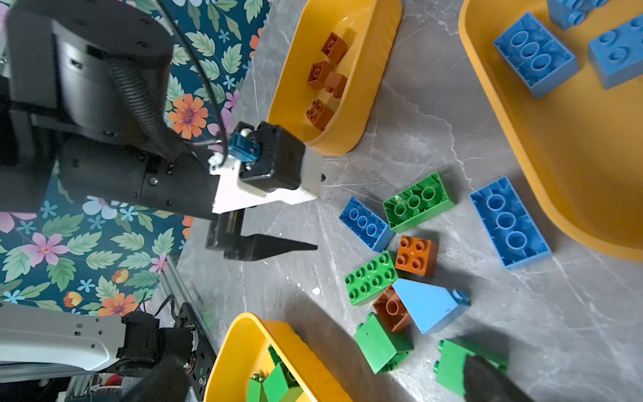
nearest pick (the spot at pixel [492, 288], the spot at pixel [122, 122])	spot at pixel [122, 122]
the spot at pixel [52, 165] z-depth (millimeters)	172
more remote of the spot at pixel [612, 303] and the spot at pixel [516, 78]	spot at pixel [516, 78]
extra camera distance the spot at pixel [613, 287] compared to the spot at pixel [151, 57] (millimeters)	35
est. distance the spot at pixel [516, 78] to the spot at pixel [613, 287] (millimeters)	174
